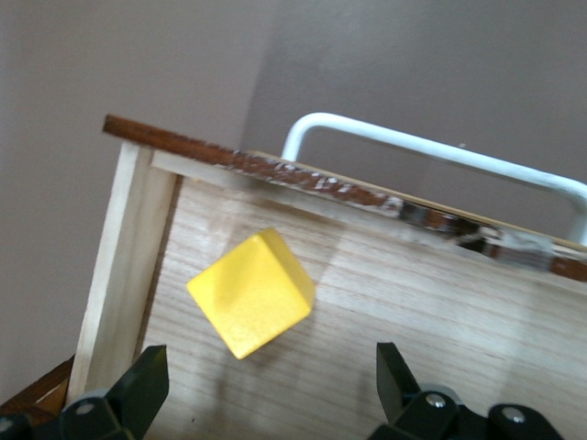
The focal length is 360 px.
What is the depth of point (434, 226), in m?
0.160
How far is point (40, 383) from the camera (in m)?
0.184
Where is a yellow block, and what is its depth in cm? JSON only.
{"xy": [255, 292], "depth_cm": 17.7}
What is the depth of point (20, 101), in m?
0.353
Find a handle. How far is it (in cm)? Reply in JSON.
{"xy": [570, 188], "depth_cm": 17.6}
